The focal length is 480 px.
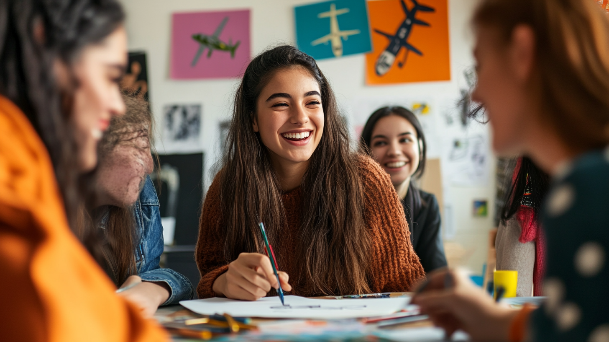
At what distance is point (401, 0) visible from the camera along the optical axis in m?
2.65

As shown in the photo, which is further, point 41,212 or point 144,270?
point 144,270

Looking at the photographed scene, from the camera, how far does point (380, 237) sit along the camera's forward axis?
1.18 metres

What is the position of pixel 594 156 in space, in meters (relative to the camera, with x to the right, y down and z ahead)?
(0.23, -0.01, 0.38)

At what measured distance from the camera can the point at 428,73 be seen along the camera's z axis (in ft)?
8.66

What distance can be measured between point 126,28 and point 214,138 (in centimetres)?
213

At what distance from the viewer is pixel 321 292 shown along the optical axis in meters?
1.09

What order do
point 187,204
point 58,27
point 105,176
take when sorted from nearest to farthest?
point 58,27 → point 105,176 → point 187,204

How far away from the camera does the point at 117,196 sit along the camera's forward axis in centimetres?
104

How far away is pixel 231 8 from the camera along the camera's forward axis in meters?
2.70

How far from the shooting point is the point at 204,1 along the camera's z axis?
2.72 metres

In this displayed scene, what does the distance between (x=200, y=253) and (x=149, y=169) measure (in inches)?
9.7

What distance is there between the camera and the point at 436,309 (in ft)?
1.77

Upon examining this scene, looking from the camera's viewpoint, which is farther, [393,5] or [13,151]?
[393,5]

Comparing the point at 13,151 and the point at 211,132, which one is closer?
the point at 13,151

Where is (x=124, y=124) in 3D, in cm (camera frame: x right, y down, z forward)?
(-40, -10, 106)

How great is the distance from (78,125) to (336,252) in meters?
0.78

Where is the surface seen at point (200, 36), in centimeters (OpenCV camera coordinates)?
(-58, -75, 271)

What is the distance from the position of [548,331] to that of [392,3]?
2511mm

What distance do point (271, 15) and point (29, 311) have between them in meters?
2.48

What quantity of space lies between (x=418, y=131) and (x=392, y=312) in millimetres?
1373

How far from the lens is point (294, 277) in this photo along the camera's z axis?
119 centimetres

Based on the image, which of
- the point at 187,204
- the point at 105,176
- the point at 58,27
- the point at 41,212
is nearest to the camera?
the point at 41,212
